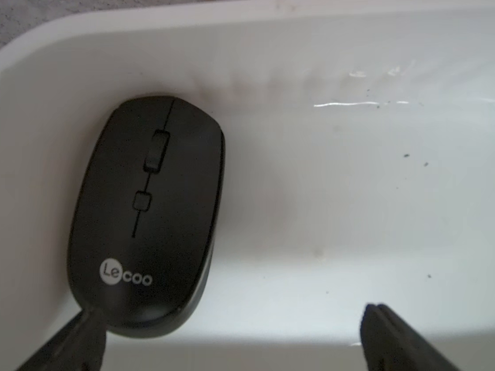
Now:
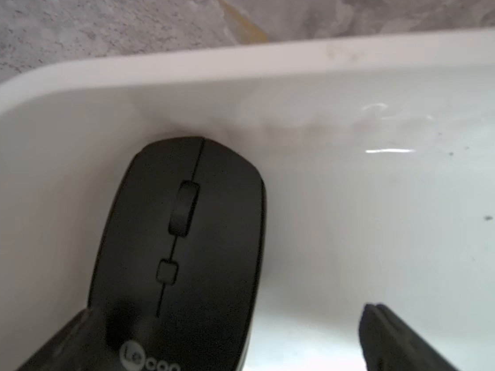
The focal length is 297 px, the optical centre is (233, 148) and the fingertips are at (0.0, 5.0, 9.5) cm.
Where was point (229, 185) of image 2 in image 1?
[195, 133]
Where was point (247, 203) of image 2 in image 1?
[210, 147]
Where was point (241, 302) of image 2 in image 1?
[203, 224]
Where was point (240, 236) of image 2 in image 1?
[203, 174]
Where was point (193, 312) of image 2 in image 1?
[163, 233]
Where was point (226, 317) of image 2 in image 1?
[191, 237]
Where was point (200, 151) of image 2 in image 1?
[171, 107]
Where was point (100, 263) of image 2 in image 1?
[82, 197]
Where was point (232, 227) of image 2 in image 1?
[197, 166]
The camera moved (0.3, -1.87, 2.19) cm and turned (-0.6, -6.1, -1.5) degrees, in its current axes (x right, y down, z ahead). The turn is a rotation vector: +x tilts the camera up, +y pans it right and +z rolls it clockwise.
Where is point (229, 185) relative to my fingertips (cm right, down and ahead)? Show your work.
Match in image 1: (195, 133)
Lens distortion: small
Without the rotation = (195, 133) rotated by (0.6, 6.1, 1.5) degrees = (227, 129)
Parallax in y = 129 - 185 = -56 px
Pixels from centre = 129 - 148 = -19 px
Depth = (focal length × move down - pixels from centre × move ahead) / parallax = (297 × (-1.87) - (-19) × 2.19) / (-56) = (-555.39 - (-41.61)) / (-56) = -513.78 / (-56) = 9.2 cm
Right of the camera = (x - centre x) × depth / focal length = (229 - 233) × 9.2 / 297 = -0.1 cm
Down from the camera = (y - centre y) × depth / focal length = (185 - 148) × 9.2 / 297 = 1.1 cm
Offset = (right, down, depth) - fingertips = (-0.1, 1.1, 9.2) - (0.0, 5.0, 9.5) = (-0.1, -3.9, -0.3) cm
Between the fingers? no
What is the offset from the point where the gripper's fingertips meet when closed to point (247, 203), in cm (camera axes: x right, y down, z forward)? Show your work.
Match in image 1: (210, 147)
Lens distortion: small
Without the rotation = (210, 147) rotated by (0.6, 6.1, 1.5) degrees = (242, 144)
Parallax in y = 144 - 203 = -59 px
Pixels from centre = 144 - 148 = -4 px
Depth = (focal length × move down - pixels from centre × move ahead) / parallax = (297 × (-1.87) - (-4) × 2.19) / (-59) = (-555.39 - (-8.76)) / (-59) = -546.63 / (-59) = 9.3 cm
Right of the camera = (x - centre x) × depth / focal length = (247 - 233) × 9.3 / 297 = 0.4 cm
Down from the camera = (y - centre y) × depth / focal length = (203 - 148) × 9.3 / 297 = 1.7 cm
Offset = (right, down, depth) - fingertips = (0.4, 1.7, 9.3) - (0.0, 5.0, 9.5) = (0.4, -3.3, -0.2) cm
Between the fingers? no
